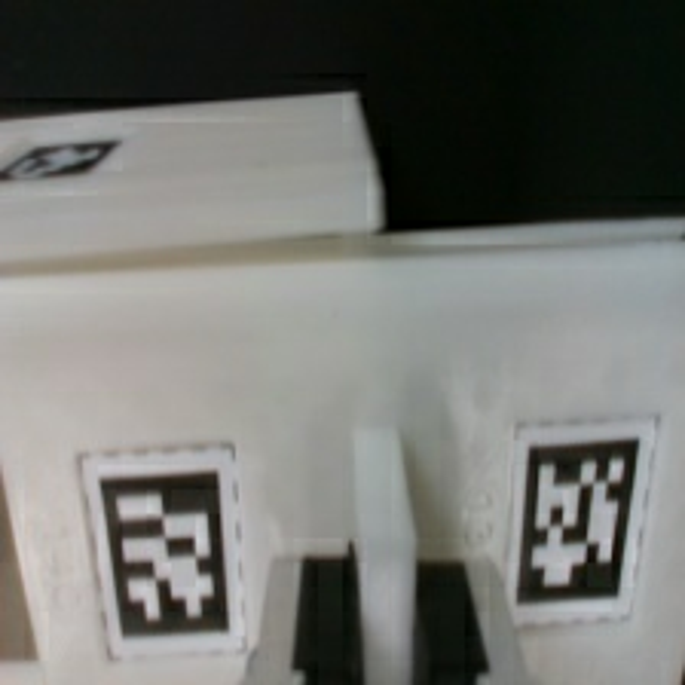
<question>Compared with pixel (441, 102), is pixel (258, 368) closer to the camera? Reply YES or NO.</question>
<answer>YES</answer>
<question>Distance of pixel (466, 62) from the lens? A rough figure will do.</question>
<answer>about 13 cm</answer>
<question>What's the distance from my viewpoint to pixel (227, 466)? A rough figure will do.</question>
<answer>about 11 cm</answer>
